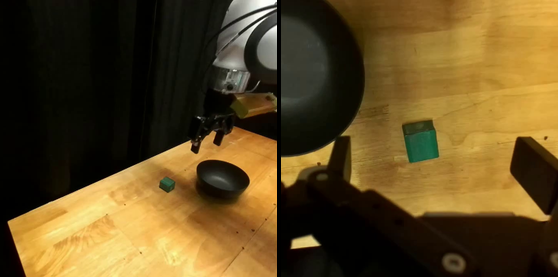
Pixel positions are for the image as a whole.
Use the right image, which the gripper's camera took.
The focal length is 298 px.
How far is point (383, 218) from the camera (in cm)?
8.5
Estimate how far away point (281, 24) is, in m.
0.308
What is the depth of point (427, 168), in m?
0.399
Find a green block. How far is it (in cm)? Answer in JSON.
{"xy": [421, 145], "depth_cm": 35.9}
